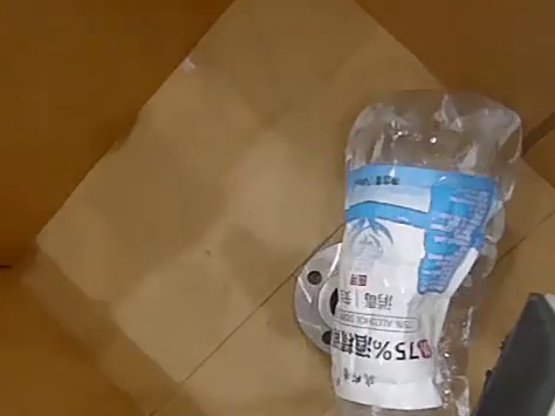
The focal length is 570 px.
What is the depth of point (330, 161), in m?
0.273
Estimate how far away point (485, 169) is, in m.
0.216
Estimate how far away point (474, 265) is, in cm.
21.9
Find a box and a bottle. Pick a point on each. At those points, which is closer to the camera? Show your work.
Box: pixel (135, 32), depth ≈ 24.3 cm
Bottle: pixel (431, 161), depth ≈ 21.4 cm
Comparison: 21.4 < 24.3
Answer: bottle
